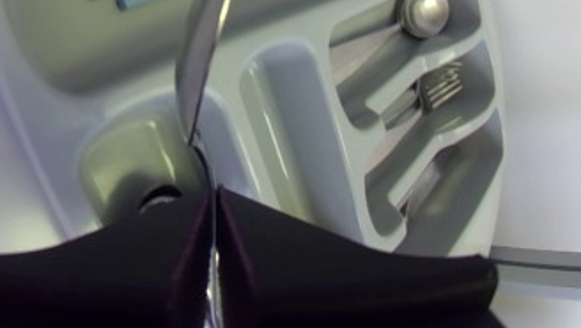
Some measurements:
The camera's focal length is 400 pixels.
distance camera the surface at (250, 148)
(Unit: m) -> 0.153m
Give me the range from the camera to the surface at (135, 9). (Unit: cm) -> 15.4cm
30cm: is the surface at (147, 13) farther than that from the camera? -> no
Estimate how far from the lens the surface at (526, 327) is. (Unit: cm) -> 84.5cm
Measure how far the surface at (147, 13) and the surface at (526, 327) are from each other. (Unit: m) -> 1.087m
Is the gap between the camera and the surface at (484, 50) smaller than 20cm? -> no
